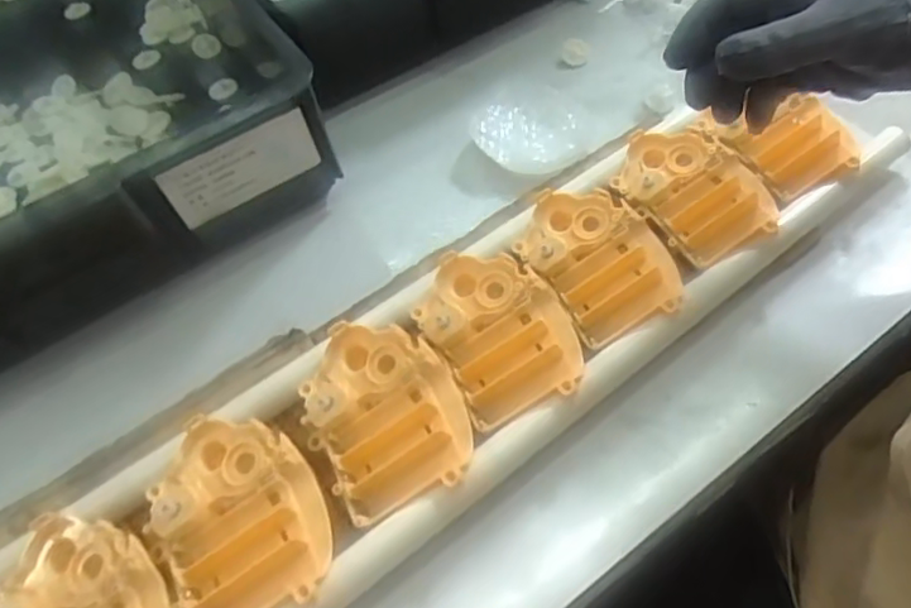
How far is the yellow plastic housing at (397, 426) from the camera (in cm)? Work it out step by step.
Opposite edges: (339, 325), (423, 493)
True span ≈ 9.4 cm
Span in pixels = √((423 - 339)² + (493 - 325)²) = 188 px
Focal length ≈ 730 px
Depth = focal length · true span / span in pixels = 730 · 9.4 / 188 = 36.5 cm
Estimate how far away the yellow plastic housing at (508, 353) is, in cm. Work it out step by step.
Opposite edges: (451, 256), (536, 404)
True span ≈ 9.2 cm
Span in pixels = √((536 - 451)² + (404 - 256)²) = 171 px
Depth = focal length · true span / span in pixels = 730 · 9.2 / 171 = 39.3 cm
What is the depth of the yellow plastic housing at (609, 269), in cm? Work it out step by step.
Opposite edges: (548, 193), (645, 320)
True span ≈ 9.1 cm
Span in pixels = √((645 - 548)² + (320 - 193)²) = 160 px
Depth = focal length · true span / span in pixels = 730 · 9.1 / 160 = 41.5 cm
